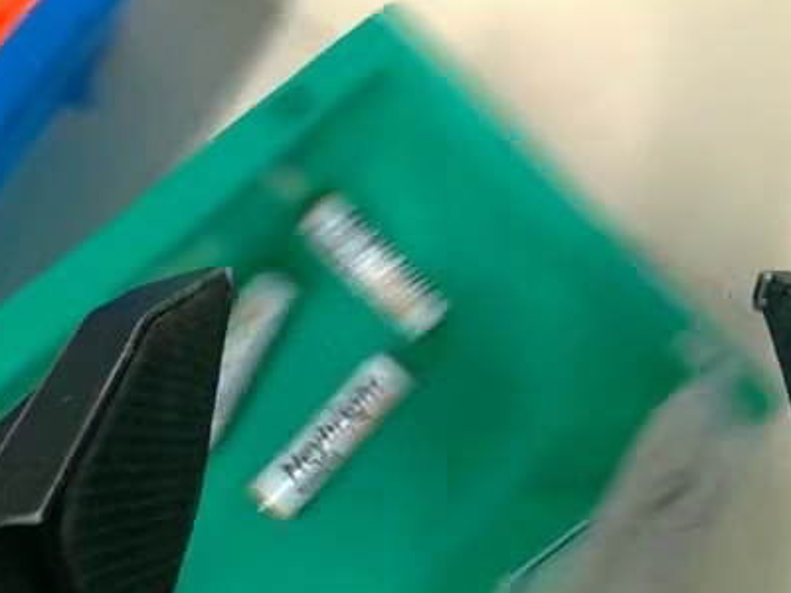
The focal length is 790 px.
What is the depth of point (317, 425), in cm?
20.9
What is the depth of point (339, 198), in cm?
21.7
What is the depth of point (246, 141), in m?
0.16
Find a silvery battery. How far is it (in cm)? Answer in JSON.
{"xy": [372, 392], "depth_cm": 21.5}
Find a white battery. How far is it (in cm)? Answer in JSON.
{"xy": [262, 305], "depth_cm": 21.2}
